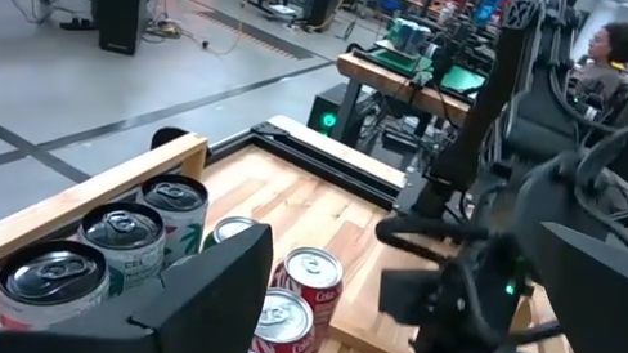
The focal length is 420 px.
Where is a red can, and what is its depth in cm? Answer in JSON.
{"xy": [282, 340], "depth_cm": 30.9}
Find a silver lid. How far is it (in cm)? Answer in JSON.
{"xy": [313, 266], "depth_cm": 39.3}
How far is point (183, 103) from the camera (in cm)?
283.5
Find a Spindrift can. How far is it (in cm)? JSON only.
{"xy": [174, 193], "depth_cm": 36.0}
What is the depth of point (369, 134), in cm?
290.9
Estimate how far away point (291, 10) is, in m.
5.451
